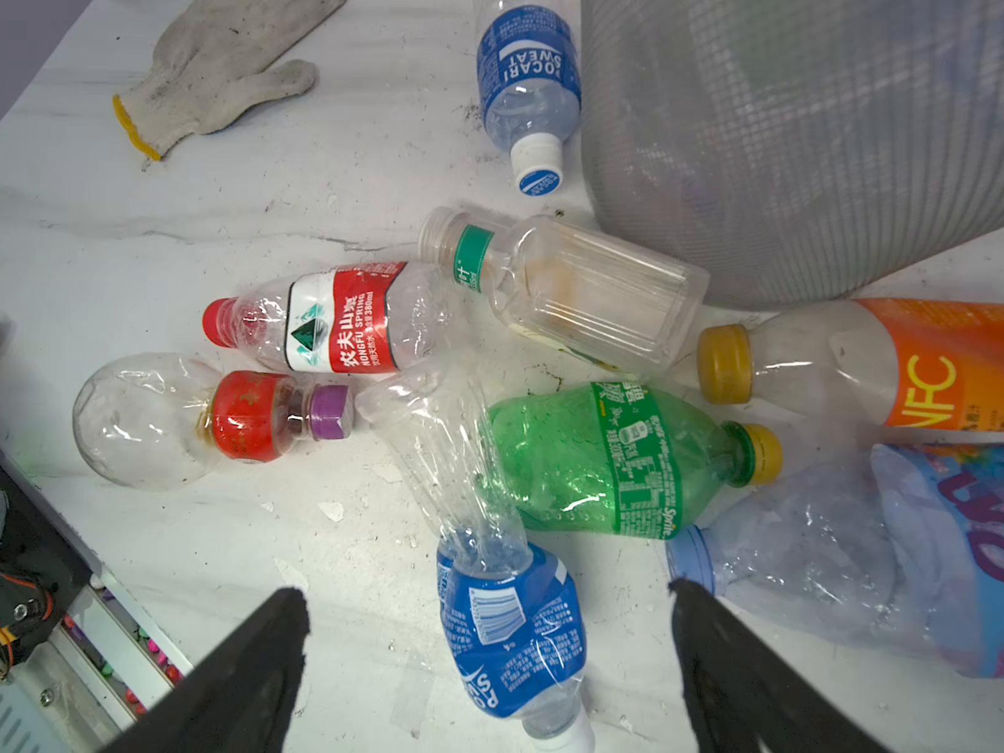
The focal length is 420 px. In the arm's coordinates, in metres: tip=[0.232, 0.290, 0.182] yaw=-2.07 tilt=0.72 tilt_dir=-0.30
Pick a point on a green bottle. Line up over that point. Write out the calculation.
Green bottle: at (617, 459)
Going straight down, the gripper lands at: (516, 539)
Gap right in the image ≈ 0.048 m
Gap up in the image ≈ 0.033 m
Image right, in the arm's axes = (cos(yaw), sin(yaw)) = (cos(-2.07), sin(-2.07)) = (-0.479, -0.878)
Image up, in the arm's axes = (-sin(yaw), cos(yaw)) = (0.878, -0.479)
Move = gap right · image right + gap up · image up = 0.048 · (-0.479, -0.878) + 0.033 · (0.878, -0.479) = (0.006, -0.058) m
Goal = tip + move = (0.232, 0.290) + (0.006, -0.058) = (0.238, 0.232) m
Length of the move = √(0.006² + (-0.058)²) = 0.058 m
Lined up before the move (within 0.02 m)? 0.058 ≥ 0.02, so no
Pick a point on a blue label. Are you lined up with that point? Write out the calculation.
Blue label: at (512, 620)
Going straight down, the gripper lands at: (516, 539)
Gap right in the image ≈ -0.004 m
Gap up in the image ≈ -0.034 m
Image right, in the arm's axes = (cos(yaw), sin(yaw)) = (cos(-2.07), sin(-2.07)) = (-0.479, -0.878)
Image up, in the arm's axes = (-sin(yaw), cos(yaw)) = (0.878, -0.479)
Move = gap right · image right + gap up · image up = -0.004 · (-0.479, -0.878) + (-0.034) · (0.878, -0.479) = (-0.028, 0.020) m
Goal = tip + move = (0.232, 0.290) + (-0.028, 0.020) = (0.204, 0.310) m
Length of the move = √((-0.028)² + 0.020²) = 0.034 m
Lined up (within 0.02 m)? 0.034 ≥ 0.02, so no
